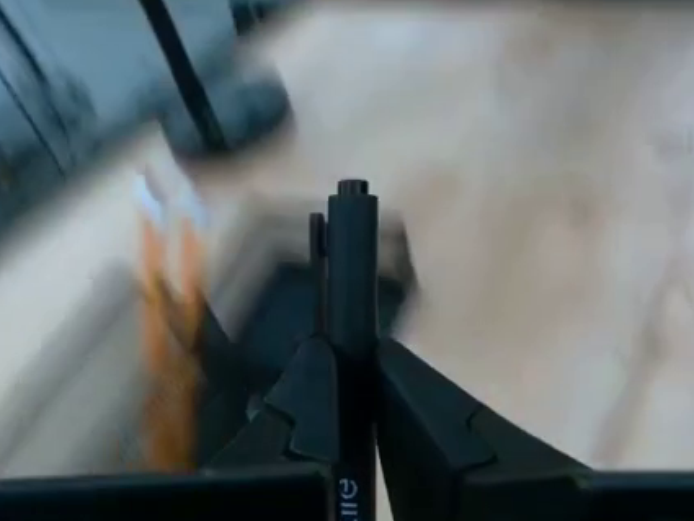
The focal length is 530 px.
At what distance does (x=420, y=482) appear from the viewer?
71 mm

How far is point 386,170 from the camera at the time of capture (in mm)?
430

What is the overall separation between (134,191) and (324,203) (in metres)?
0.19

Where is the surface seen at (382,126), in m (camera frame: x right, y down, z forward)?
(0.031, -0.119, 0.473)

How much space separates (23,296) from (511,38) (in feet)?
1.67

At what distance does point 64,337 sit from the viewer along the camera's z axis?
14.55 inches

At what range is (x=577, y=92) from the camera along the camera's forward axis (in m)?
0.45

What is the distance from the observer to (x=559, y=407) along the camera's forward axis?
0.885 ft

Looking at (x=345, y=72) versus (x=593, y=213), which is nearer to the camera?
(x=593, y=213)

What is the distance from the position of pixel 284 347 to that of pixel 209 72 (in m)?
0.43

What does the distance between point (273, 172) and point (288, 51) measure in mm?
233

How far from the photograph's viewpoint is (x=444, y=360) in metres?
0.30

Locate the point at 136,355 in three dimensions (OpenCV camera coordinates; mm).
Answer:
(-142, 64, 346)

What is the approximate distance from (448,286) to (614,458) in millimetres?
129

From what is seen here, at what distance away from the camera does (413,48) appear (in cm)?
56.2

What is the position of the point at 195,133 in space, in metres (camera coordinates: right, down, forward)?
(-0.141, -0.118, 0.482)

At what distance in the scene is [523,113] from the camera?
446 mm

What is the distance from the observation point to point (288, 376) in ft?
0.28

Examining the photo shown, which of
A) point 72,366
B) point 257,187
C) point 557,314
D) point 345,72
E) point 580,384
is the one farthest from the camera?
point 345,72

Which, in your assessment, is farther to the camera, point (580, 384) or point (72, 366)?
point (72, 366)

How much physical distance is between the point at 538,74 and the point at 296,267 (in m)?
0.29

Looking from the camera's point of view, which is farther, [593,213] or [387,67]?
[387,67]

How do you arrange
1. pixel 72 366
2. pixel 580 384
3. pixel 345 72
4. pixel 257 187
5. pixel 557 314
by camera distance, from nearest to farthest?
1. pixel 580 384
2. pixel 557 314
3. pixel 72 366
4. pixel 257 187
5. pixel 345 72
